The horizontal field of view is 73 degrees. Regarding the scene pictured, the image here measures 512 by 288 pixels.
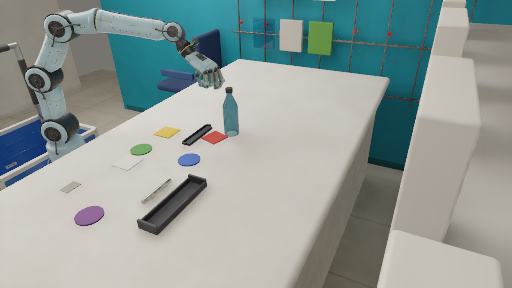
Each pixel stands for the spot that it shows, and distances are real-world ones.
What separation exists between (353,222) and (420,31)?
4.200 ft

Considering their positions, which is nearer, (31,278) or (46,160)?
(31,278)

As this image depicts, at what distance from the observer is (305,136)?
1545 mm

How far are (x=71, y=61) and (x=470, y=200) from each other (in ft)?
15.24

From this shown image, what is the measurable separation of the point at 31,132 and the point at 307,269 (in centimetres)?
180.1

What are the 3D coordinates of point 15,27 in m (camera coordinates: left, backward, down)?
(2.498, -3.604, -1.210)

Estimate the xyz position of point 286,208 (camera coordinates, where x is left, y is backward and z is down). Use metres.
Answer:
(-0.099, -1.130, 0.210)

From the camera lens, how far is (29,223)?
1096 mm

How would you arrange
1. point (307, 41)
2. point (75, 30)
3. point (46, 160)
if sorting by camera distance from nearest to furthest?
point (75, 30)
point (46, 160)
point (307, 41)

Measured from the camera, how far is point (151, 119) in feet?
5.68

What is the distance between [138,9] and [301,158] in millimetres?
2470

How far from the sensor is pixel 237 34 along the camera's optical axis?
278.1cm

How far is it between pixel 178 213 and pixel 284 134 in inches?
25.48

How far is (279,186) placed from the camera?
1.23 meters

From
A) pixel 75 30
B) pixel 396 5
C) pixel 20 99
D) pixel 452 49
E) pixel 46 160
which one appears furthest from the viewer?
pixel 20 99

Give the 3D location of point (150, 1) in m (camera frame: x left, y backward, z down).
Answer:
(0.917, -3.014, -1.238)

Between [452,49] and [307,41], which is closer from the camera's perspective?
[452,49]

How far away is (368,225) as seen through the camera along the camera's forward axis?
217.8 centimetres

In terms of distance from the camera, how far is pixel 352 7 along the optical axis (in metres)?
2.31

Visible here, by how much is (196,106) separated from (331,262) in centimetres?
110.6

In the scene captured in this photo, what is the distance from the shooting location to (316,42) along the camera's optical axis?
244.6 centimetres

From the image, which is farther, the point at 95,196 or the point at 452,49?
the point at 95,196

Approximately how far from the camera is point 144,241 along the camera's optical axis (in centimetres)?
101.8
